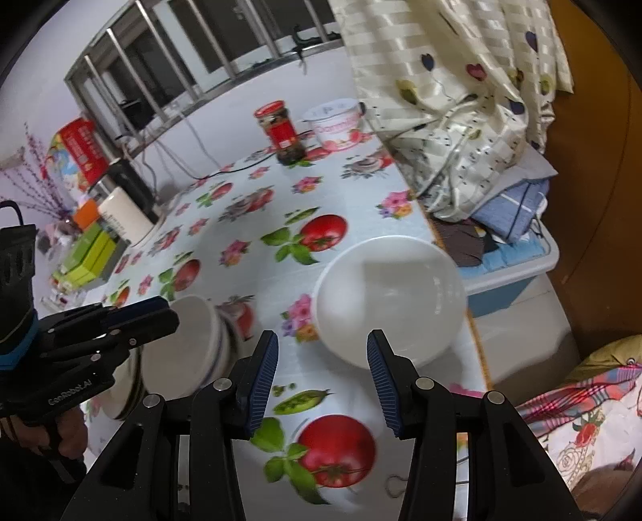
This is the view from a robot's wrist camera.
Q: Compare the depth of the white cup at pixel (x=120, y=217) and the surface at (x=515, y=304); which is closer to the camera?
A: The white cup at pixel (x=120, y=217)
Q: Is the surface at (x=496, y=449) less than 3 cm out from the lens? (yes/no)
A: No
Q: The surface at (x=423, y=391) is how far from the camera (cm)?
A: 7.0 cm
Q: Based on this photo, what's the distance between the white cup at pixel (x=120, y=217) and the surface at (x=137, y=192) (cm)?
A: 7.7 cm
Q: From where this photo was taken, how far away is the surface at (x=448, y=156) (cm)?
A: 43.5 cm
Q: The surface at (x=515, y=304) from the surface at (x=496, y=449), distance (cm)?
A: 101.8 cm
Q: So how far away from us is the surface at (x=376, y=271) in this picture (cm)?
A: 20.3 cm
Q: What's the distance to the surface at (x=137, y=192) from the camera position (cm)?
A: 48.7 cm
